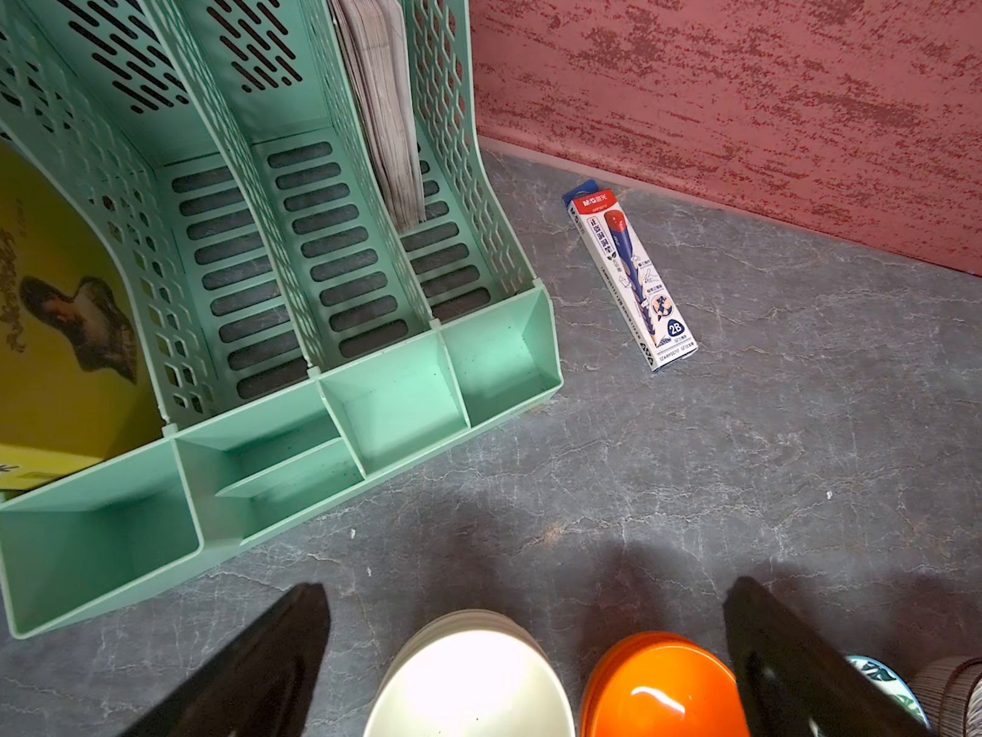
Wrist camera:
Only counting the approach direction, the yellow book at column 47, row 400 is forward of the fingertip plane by 11 cm.
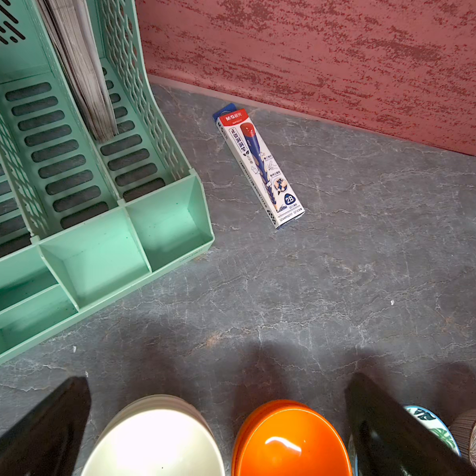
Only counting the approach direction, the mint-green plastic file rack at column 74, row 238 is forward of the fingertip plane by 17 cm.
